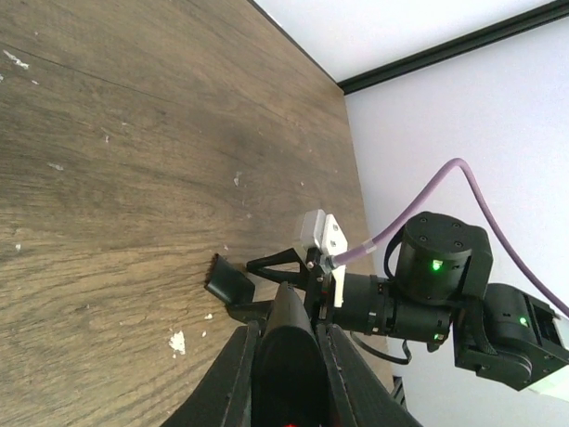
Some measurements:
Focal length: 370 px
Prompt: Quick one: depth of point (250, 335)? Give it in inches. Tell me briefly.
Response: Point (250, 335) is at a depth of 3.3in.

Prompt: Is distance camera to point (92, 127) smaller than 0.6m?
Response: yes

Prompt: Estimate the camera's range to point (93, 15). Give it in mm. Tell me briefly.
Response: Measured from the camera, point (93, 15) is 293mm away.

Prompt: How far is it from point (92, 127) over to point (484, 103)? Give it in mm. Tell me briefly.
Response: Point (484, 103) lies at a distance from point (92, 127) of about 800mm.

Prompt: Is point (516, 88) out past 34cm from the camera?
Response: yes

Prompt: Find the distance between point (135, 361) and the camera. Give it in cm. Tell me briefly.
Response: Seen from the camera, point (135, 361) lies at a depth of 26.6cm.

